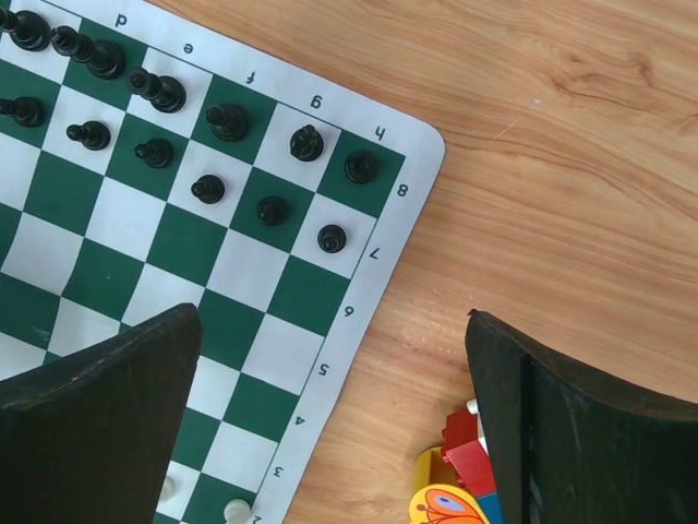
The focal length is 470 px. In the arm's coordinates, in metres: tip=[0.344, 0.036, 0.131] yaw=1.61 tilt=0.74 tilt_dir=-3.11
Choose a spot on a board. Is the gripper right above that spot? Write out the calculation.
Board: at (57, 240)
Spot straight below the gripper: (340, 264)
Offset right in the picture ≈ -0.161 m
Offset up in the picture ≈ 0.014 m
Picture right, in the arm's axes = (cos(yaw), sin(yaw)) = (cos(1.61), sin(1.61)) = (-0.039, 0.999)
Picture up, in the arm's axes = (-sin(yaw), cos(yaw)) = (-0.999, -0.039)
Move = offset right × picture right + offset up × picture up = -0.161 × (-0.039, 0.999) + 0.014 × (-0.999, -0.039) = (-0.008, -0.161) m
Target = tip + move = (0.344, 0.036) + (-0.008, -0.161) = (0.336, -0.125) m
Distance to move = √((-0.008)² + (-0.161)²) = 0.161 m
Lined up (within 0.02 m)? 0.161 ≥ 0.02, so no
